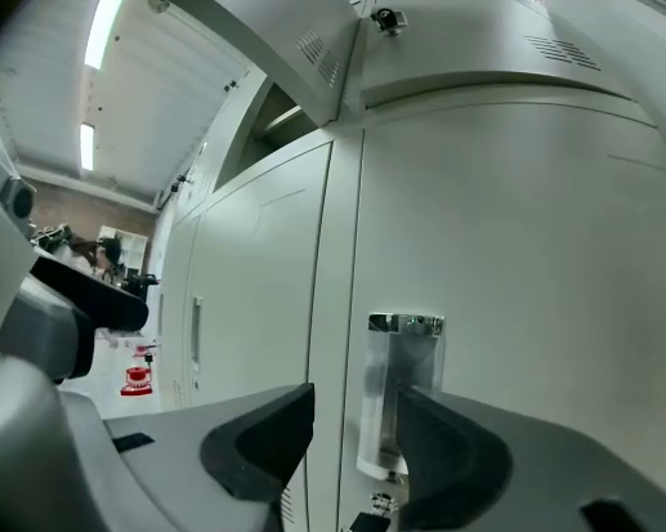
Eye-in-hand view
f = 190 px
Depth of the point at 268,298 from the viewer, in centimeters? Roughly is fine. 16 cm
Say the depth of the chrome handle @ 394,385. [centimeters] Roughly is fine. 9 cm
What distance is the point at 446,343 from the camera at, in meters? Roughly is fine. 0.08 m
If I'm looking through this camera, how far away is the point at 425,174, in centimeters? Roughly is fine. 11 cm
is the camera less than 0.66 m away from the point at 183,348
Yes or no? yes
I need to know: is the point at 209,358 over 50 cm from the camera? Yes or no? no
